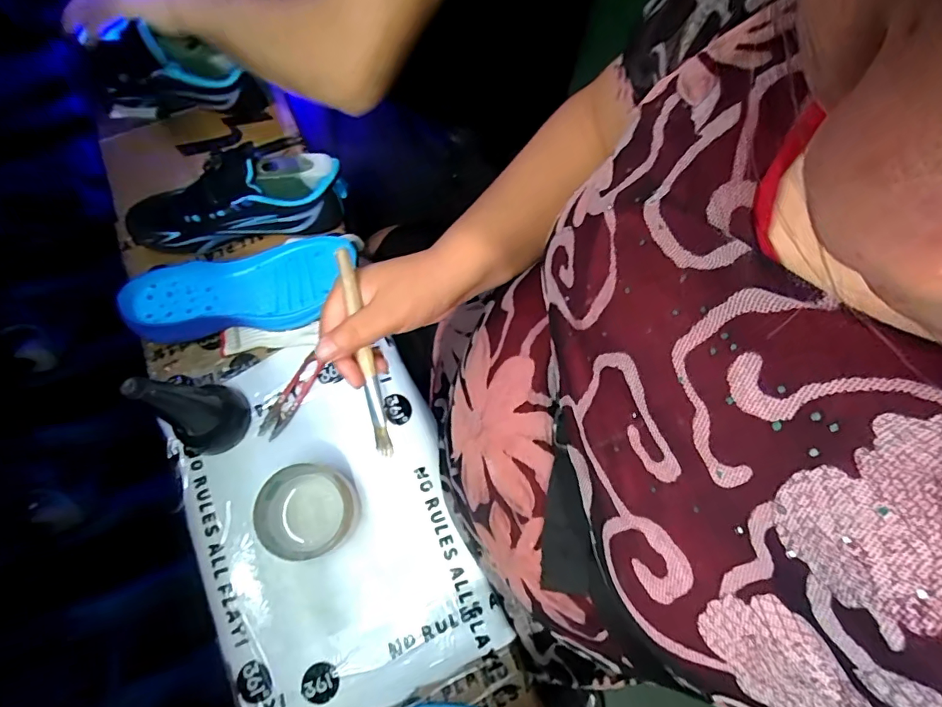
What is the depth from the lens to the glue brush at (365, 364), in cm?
35.3
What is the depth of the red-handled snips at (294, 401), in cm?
51.5
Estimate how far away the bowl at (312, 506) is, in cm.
45.3
